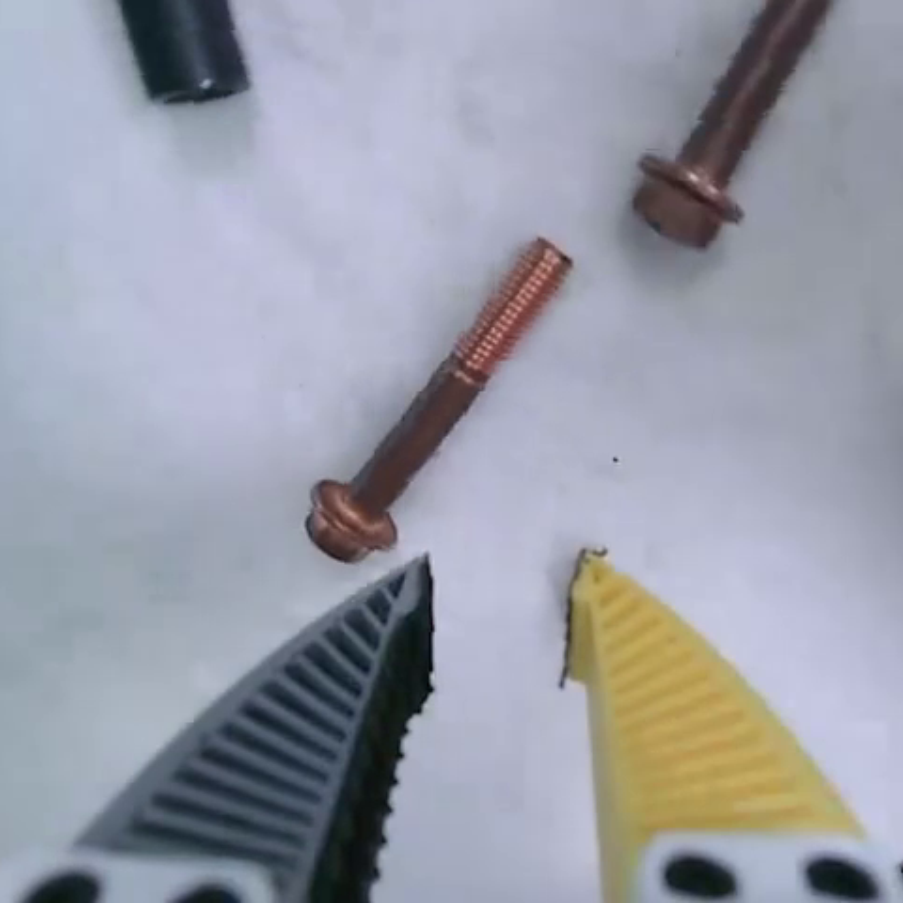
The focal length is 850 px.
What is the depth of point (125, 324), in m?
0.159
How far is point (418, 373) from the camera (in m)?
0.162
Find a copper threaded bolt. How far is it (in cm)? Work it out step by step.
Position in the image: (350, 522)
Opposite edges: (323, 551), (566, 274)
Apparent size = √((566 − 323)² + (551 − 274)²) = 368 px
Physical size ≈ 6.8 cm
Distance from the camera = focal length × physical size ÷ apparent size = 850 × 6.8 ÷ 368 = 15.7 cm
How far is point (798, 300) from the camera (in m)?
0.155
